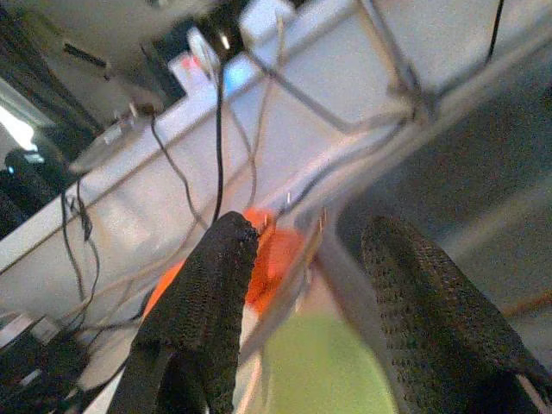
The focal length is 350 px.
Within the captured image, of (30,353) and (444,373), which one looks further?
(30,353)

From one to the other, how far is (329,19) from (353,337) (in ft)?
1.51

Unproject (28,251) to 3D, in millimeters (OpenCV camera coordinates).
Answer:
(-400, 69, 553)

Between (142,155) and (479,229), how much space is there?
507mm

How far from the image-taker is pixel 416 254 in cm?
7.5

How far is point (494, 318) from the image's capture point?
62mm

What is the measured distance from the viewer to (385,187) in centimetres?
48.5

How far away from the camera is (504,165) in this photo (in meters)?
0.50

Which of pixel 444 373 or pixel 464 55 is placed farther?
pixel 464 55

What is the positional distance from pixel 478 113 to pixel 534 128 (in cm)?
8.5

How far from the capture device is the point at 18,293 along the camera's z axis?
578 mm

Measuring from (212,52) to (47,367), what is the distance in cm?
51.6

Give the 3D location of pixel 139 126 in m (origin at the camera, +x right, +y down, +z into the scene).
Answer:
(-0.198, -0.115, 0.493)

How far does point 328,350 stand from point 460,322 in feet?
0.57

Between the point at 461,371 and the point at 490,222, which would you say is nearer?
the point at 461,371

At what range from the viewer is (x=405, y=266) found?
0.245 feet

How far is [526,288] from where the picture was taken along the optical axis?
40.8 centimetres

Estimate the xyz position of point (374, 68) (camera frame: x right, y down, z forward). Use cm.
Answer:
(15.0, -21.9, 54.7)

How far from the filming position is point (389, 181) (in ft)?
1.59

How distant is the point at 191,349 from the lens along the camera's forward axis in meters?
0.06

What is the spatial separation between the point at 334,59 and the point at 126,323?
53.7 cm
